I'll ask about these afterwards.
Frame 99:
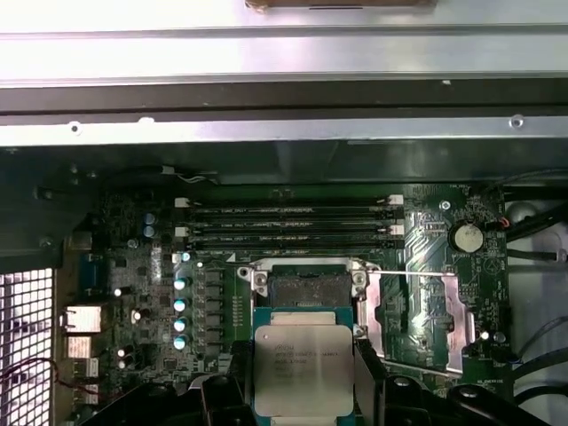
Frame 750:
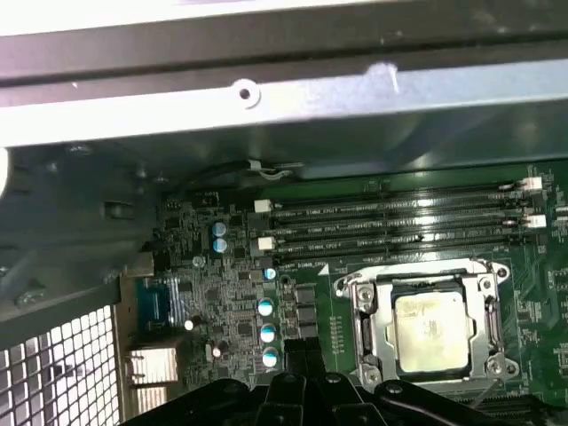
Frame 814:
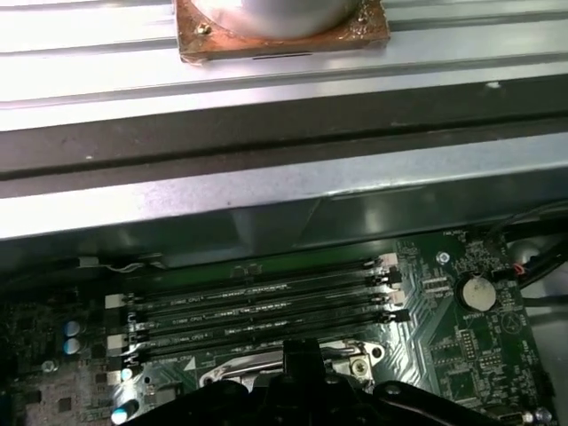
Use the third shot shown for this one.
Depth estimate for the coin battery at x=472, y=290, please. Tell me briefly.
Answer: Estimated at 0.204 m.
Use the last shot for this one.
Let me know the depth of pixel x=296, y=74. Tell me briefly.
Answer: The camera is 0.261 m from pixel x=296, y=74.
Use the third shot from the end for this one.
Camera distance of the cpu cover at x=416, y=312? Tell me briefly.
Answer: 0.250 m or so.
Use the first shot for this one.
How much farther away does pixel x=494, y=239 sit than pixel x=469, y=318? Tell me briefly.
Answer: Something like 0.053 m.
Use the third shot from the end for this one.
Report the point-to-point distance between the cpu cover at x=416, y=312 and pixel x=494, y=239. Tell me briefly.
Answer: It comes to 0.078 m.
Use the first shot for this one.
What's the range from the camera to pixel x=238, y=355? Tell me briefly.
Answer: About 0.141 m.
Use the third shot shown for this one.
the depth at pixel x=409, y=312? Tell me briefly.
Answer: 0.204 m from the camera.
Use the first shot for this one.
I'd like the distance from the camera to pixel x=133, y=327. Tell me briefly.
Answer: It's 0.254 m away.
